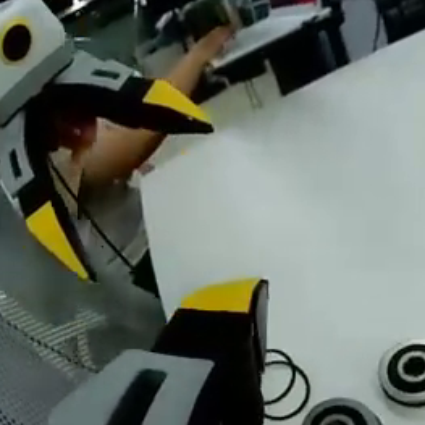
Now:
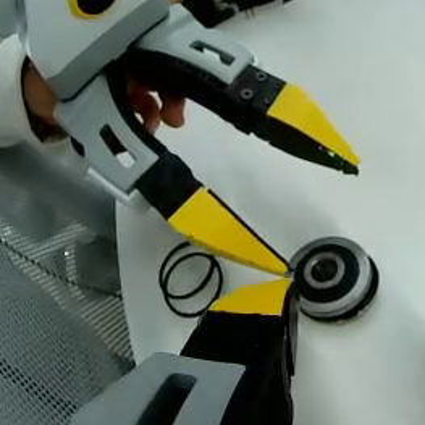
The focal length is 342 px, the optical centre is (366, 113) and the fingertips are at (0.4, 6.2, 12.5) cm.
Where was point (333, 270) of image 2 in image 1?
[423, 366]
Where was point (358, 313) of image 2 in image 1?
out of view
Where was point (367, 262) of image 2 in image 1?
out of view
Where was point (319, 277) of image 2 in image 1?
[410, 372]
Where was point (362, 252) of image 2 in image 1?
out of view
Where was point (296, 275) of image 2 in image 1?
[390, 371]
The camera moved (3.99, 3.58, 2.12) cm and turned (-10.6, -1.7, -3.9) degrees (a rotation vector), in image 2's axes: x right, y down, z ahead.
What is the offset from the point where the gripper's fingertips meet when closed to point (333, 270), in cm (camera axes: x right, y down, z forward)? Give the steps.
Match in image 1: (423, 366)
Lens distortion: too large to triangulate
Depth: about 14.3 cm
Right of the camera: about -1.5 cm
Down from the camera: about 7.1 cm
Offset = (right, down, depth) - fingertips = (-1.5, 7.1, 14.3) - (0.4, 6.2, 12.5) = (-1.9, 0.9, 1.8) cm
Is that point where the fingertips would close? no
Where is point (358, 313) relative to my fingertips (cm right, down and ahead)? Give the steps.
Match in image 1: out of view, so can't triangulate
Depth: about 13.2 cm
Right of the camera: about -0.3 cm
Down from the camera: about 8.8 cm
Offset = (right, down, depth) - fingertips = (-0.3, 8.8, 13.2) - (0.4, 6.2, 12.5) = (-0.7, 2.6, 0.7) cm
Is that point where the fingertips would close? no
